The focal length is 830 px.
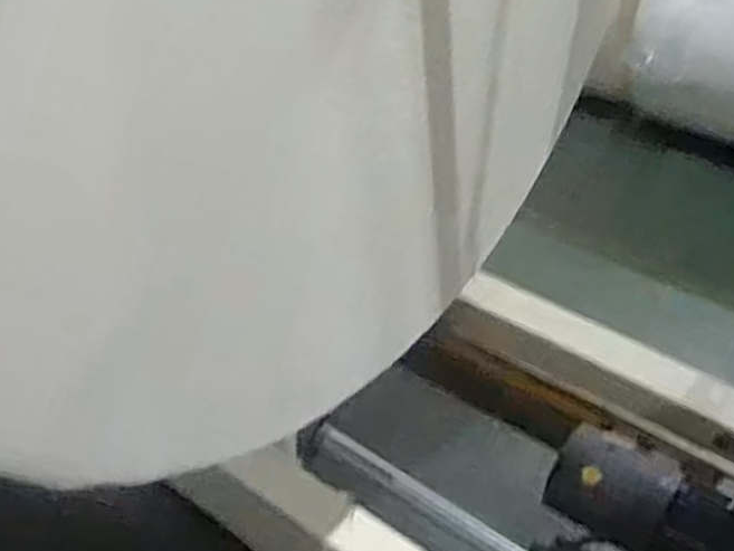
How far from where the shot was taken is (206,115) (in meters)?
0.811

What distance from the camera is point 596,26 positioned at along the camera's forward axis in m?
1.416

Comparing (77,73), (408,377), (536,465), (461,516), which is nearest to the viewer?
(77,73)

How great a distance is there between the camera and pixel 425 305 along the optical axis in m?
1.338

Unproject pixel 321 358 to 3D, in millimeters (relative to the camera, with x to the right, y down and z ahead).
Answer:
(-64, 115, 1163)

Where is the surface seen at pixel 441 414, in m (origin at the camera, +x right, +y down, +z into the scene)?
(0.180, 0.334, 2.041)

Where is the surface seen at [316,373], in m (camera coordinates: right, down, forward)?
(-0.071, 0.138, 1.176)

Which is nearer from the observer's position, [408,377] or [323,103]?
[323,103]

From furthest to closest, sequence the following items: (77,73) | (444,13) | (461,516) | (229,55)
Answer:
(461,516), (444,13), (229,55), (77,73)

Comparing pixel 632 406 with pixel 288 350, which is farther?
pixel 632 406

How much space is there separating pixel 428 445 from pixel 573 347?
1.776ft

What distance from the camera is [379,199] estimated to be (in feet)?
3.583

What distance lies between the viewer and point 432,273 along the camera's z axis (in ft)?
4.296

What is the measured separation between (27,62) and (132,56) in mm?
100

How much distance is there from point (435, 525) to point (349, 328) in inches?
24.03

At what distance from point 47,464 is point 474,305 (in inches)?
69.05

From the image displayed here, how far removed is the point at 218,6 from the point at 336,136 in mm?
238

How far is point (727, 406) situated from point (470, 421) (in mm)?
648

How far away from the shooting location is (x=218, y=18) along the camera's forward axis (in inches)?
30.39

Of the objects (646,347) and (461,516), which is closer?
(461,516)

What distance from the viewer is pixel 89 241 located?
0.780 metres

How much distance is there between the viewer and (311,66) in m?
0.858

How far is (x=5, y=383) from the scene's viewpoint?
30.18 inches
